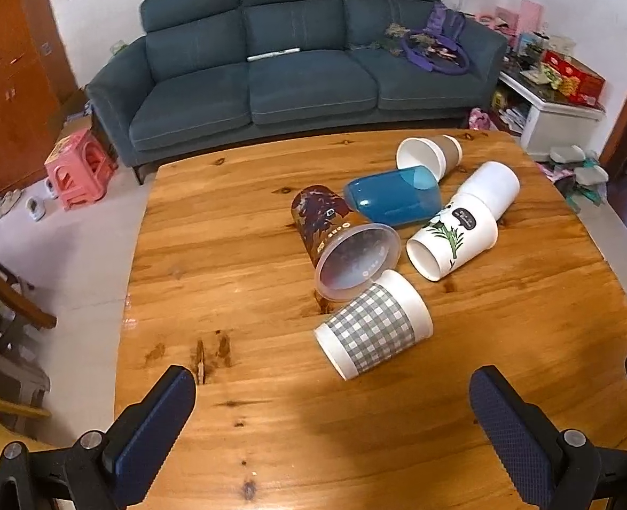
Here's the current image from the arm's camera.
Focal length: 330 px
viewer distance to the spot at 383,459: 22.8 centimetres
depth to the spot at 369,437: 24.2 centimetres
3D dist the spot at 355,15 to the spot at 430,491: 196.6 centimetres
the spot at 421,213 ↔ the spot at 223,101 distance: 121.6 centimetres
